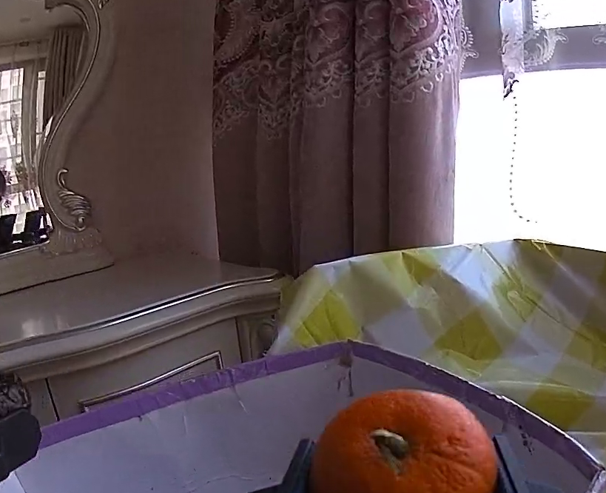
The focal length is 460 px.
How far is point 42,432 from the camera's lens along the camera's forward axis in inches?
10.40

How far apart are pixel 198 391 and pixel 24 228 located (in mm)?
714

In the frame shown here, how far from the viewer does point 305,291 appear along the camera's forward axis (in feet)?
1.262

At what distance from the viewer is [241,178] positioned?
0.940m

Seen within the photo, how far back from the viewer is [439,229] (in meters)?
0.549

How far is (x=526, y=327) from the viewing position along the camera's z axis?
0.455m

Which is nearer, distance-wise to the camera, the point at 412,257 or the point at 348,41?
the point at 412,257

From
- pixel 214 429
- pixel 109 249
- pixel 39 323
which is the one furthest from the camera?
pixel 109 249

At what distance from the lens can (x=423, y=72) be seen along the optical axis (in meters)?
0.510

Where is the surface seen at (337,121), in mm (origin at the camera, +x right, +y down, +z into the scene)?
(40, -167, 593)

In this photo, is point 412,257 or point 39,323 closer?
point 412,257

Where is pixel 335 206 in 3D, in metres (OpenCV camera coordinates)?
(0.042, -0.053, 0.614)

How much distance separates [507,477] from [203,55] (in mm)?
1060

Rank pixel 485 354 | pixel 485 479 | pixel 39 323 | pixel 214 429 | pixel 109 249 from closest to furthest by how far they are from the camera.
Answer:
pixel 485 479 → pixel 214 429 → pixel 485 354 → pixel 39 323 → pixel 109 249

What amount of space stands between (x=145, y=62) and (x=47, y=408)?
0.728 m

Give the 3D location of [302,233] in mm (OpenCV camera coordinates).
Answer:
(-1, -18, 643)

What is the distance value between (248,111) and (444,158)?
525mm

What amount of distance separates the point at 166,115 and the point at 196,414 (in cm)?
78.8

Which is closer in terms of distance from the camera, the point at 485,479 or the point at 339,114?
the point at 485,479

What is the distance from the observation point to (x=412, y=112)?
52.1 centimetres

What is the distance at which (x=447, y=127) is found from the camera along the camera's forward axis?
53.8 centimetres

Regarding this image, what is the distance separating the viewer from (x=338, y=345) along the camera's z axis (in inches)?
14.33

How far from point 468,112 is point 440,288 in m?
0.366
